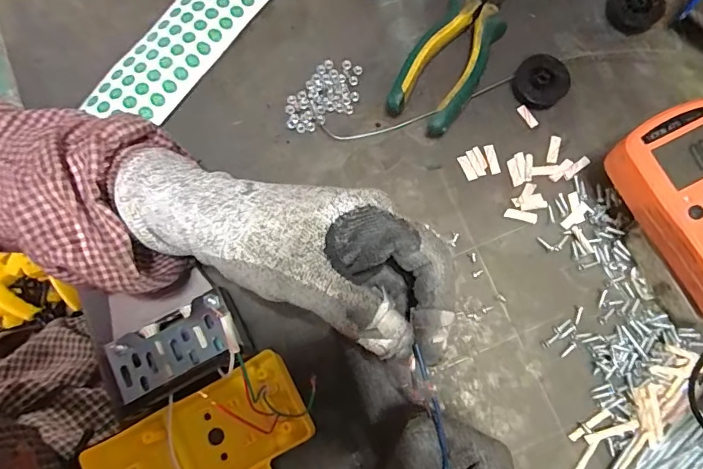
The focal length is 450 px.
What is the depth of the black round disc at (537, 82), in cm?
33.6
